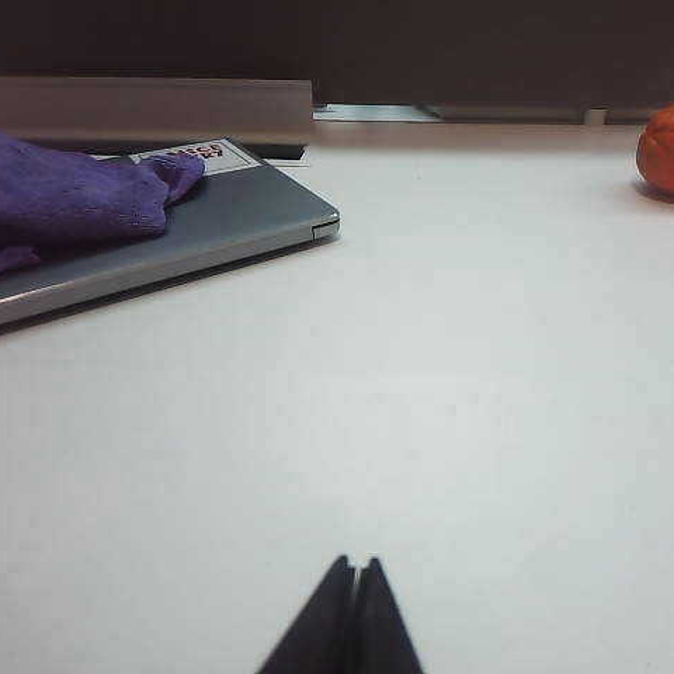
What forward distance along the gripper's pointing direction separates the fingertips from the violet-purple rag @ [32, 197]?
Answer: Roughly 324 millimetres ahead of the tips.
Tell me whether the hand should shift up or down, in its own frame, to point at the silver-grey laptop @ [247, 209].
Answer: It's down in the gripper's frame.
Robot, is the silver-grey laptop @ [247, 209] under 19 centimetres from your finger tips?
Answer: Nope
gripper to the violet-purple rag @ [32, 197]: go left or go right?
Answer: The answer is left.
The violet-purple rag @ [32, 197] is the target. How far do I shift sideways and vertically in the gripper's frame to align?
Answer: Shift 242 millimetres to the left and 56 millimetres down.
